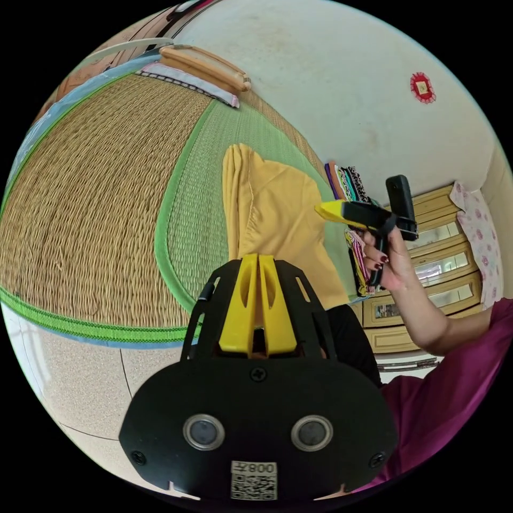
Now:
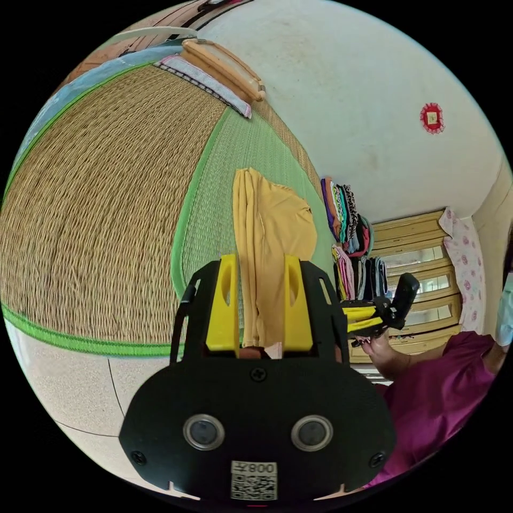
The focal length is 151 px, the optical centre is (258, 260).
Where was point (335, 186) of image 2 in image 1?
[339, 169]
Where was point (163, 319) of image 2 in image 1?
[146, 299]
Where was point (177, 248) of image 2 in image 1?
[161, 225]
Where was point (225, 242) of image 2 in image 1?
[216, 219]
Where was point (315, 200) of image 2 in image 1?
[320, 183]
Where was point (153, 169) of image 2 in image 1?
[138, 155]
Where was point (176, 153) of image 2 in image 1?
[161, 140]
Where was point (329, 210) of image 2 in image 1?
[336, 193]
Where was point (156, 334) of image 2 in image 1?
[138, 316]
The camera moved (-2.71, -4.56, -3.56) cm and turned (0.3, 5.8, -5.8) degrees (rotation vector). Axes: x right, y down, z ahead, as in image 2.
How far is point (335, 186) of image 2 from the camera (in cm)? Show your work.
Match in image 1: (339, 169)
Lens distortion: too large to triangulate
Estimated depth ≈ 121.6 cm
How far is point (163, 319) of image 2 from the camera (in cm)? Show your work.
Match in image 1: (146, 299)
Lens distortion: too large to triangulate
Estimated depth ≈ 17.0 cm
